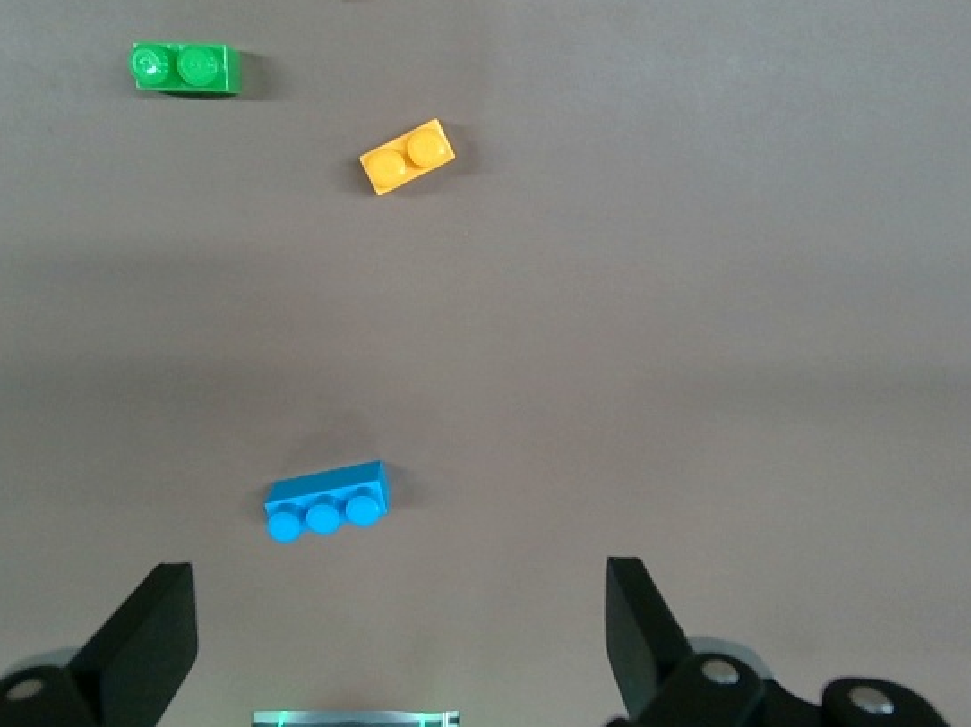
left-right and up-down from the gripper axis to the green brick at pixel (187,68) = left 164 mm / up 196 mm
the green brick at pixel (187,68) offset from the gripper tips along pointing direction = 313 mm
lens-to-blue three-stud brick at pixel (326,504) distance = 545 mm
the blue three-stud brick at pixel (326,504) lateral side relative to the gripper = left
